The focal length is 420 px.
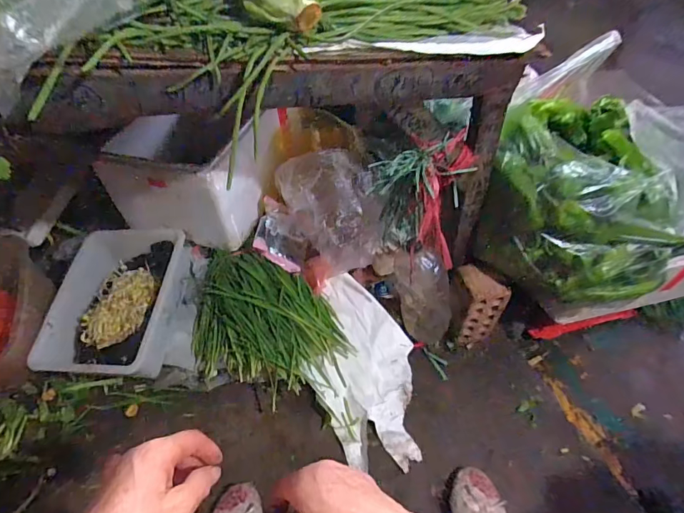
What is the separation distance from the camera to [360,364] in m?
0.873

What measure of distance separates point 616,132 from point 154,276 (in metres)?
0.916

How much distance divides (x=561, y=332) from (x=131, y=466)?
1057 millimetres

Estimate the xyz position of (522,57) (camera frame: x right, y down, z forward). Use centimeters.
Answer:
(25.1, -28.0, 60.9)

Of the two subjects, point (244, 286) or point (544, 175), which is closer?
point (544, 175)

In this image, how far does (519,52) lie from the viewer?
23.58 inches

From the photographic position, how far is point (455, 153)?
2.212 feet

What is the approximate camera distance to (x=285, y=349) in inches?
30.99

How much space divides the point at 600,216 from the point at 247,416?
685 millimetres

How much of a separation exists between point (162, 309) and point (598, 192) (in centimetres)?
78.3

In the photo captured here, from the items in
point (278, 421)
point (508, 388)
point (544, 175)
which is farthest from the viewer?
point (508, 388)

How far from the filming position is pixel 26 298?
88.5 centimetres

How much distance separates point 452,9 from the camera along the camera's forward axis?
596mm

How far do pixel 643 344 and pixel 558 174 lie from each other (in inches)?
28.03

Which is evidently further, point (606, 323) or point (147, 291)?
point (606, 323)

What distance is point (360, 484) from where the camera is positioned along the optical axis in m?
0.335

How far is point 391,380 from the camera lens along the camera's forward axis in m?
0.869

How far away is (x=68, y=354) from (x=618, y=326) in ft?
4.232

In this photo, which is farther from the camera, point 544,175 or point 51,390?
point 51,390

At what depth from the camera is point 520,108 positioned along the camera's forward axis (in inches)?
29.70

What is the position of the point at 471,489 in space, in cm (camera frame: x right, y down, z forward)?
(21.6, 39.4, 72.5)

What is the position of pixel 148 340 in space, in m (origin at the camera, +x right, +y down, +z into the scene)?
(-0.363, 0.157, 0.752)

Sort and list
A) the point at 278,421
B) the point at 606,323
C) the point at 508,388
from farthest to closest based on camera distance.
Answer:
the point at 606,323 → the point at 508,388 → the point at 278,421
